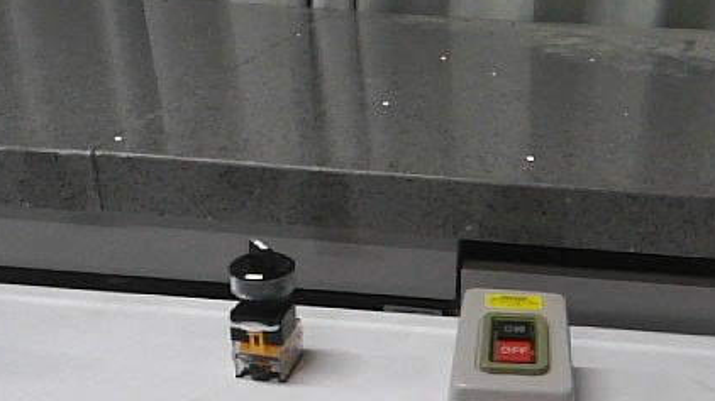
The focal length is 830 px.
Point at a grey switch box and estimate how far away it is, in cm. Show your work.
Pixel: (512, 383)
Endpoints: (452, 375), (573, 385)
Span in the image = √((573 − 452)² + (385 − 375)²) = 121 px
Actual span ≈ 5.6 cm
Distance = focal length × actual span / span in the image = 830 × 5.6 / 121 = 38.4 cm
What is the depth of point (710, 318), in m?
0.531
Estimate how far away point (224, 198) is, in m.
0.509
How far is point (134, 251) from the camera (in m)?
0.551
